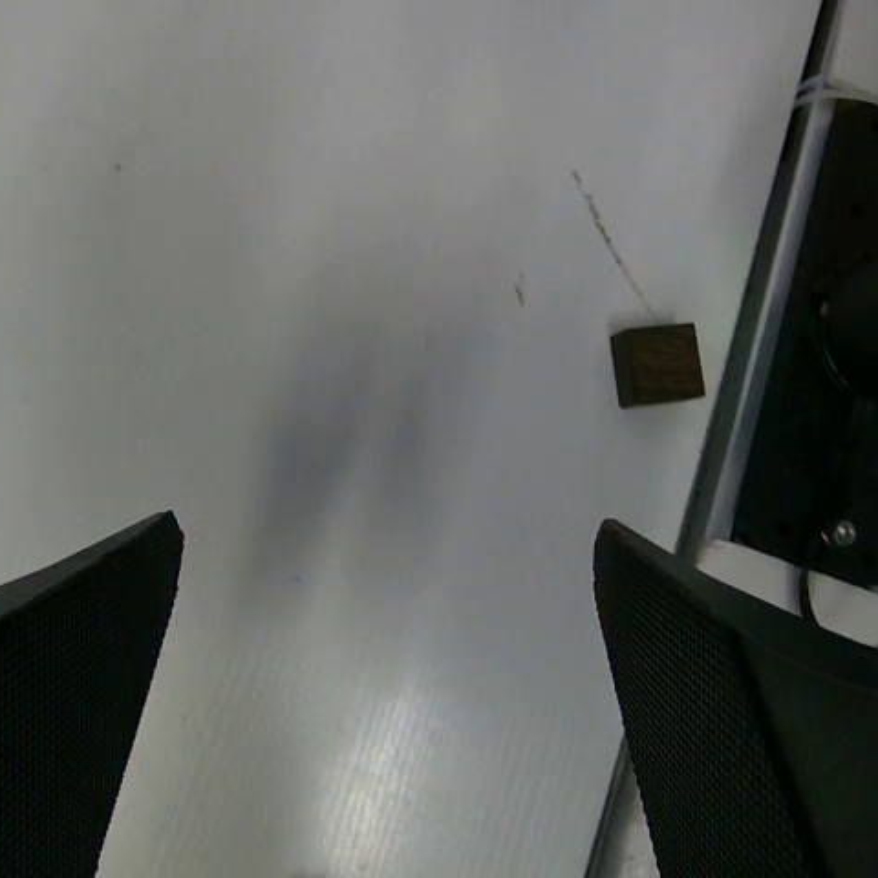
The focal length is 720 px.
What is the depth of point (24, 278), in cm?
24.9
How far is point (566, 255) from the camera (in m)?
0.28
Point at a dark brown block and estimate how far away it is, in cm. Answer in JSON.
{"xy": [655, 357], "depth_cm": 27.6}
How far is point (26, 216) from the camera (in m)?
0.25
